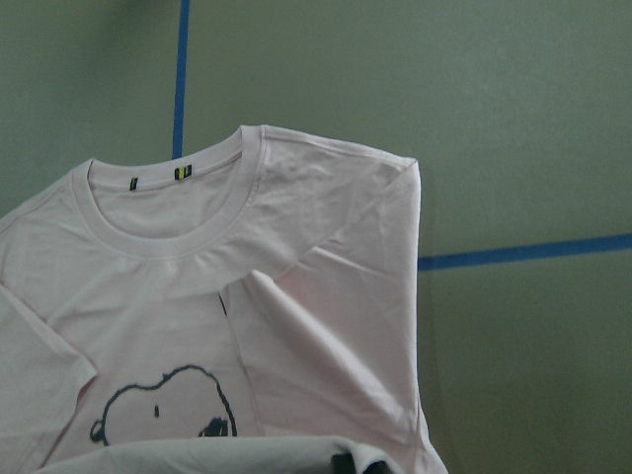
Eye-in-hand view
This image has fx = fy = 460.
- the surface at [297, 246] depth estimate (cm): 35
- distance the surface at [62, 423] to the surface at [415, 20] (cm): 44
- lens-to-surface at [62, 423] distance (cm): 35
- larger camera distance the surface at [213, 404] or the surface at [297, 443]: surface at [213, 404]
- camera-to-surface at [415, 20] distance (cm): 39
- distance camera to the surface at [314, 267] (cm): 34
